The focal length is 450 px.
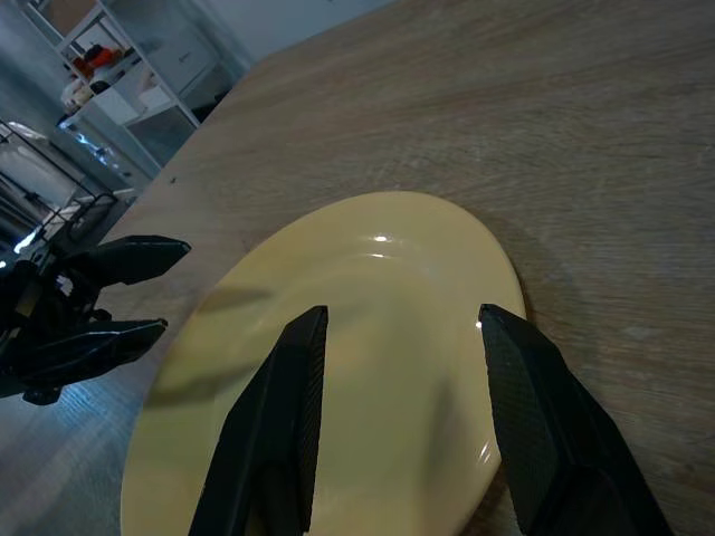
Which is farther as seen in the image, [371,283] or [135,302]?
[135,302]

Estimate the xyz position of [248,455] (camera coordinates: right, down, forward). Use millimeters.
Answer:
(-16, 29, 67)

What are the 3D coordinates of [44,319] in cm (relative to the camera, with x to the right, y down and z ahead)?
(-15.2, 2.9, 21.9)

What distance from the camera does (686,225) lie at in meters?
0.160

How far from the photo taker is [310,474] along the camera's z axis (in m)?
0.077

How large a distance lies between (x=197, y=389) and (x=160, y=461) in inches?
1.59

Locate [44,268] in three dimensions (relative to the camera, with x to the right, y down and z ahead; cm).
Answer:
(-15.9, 0.5, 22.8)

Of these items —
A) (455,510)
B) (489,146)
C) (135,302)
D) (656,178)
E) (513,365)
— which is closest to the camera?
(513,365)

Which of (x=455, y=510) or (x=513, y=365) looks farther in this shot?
(x=455, y=510)

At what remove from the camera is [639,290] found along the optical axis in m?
0.155

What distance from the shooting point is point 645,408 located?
134 millimetres

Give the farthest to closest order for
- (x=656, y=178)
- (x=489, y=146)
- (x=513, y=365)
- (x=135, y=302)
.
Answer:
(x=135, y=302) → (x=489, y=146) → (x=656, y=178) → (x=513, y=365)

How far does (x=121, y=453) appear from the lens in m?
0.264

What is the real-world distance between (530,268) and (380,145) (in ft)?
0.551

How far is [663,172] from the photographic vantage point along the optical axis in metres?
0.178

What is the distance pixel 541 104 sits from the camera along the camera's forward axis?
0.813ft

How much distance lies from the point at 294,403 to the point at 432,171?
21.3 centimetres

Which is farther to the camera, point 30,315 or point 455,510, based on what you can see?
point 30,315

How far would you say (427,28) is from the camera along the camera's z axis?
0.421m

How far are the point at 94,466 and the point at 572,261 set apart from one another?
0.935 ft

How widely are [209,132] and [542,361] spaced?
23.86 inches

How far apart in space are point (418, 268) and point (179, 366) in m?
0.147

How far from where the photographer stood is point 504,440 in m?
0.087
